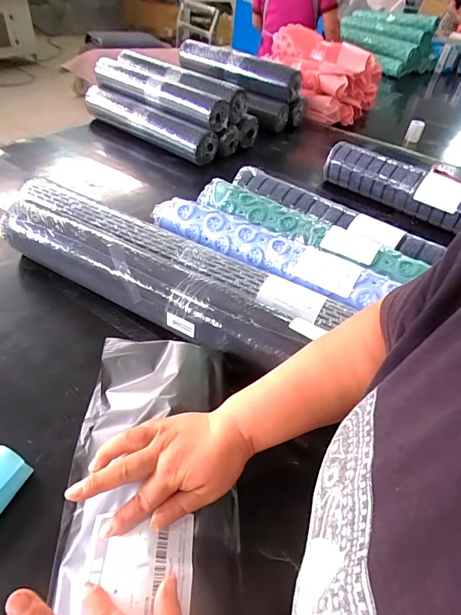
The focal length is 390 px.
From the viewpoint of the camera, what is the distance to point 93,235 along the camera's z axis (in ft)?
2.087

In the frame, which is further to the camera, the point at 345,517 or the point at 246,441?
the point at 246,441

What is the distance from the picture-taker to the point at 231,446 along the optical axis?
0.365 meters

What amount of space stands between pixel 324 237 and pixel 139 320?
1.252 feet

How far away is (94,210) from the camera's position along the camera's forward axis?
0.731m

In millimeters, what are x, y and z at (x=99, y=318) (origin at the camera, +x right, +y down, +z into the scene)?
(-218, 19, 639)

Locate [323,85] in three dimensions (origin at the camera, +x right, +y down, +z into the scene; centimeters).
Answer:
(35.5, -84.9, 149.9)

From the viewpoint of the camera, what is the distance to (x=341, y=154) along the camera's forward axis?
1041 mm

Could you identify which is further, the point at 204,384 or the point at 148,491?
the point at 204,384

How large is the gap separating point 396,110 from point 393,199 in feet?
5.889

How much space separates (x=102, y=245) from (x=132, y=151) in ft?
2.238

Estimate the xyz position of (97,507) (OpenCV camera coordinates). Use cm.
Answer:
(-13.2, 19.8, 37.7)

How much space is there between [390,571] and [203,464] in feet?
0.678

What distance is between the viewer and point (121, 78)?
3.972 feet

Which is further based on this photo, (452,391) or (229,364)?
(229,364)

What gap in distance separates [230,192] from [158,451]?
1.962ft

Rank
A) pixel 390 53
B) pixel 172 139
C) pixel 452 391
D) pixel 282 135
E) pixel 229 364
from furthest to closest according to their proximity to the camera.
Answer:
pixel 390 53 → pixel 282 135 → pixel 172 139 → pixel 229 364 → pixel 452 391

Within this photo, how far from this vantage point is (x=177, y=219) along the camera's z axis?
0.760 metres

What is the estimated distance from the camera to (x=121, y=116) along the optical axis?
3.890ft

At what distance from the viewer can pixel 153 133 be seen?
3.783 feet

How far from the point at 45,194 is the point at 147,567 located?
0.684 metres

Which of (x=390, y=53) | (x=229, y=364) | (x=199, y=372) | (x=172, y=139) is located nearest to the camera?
(x=199, y=372)

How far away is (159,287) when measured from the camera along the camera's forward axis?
592mm
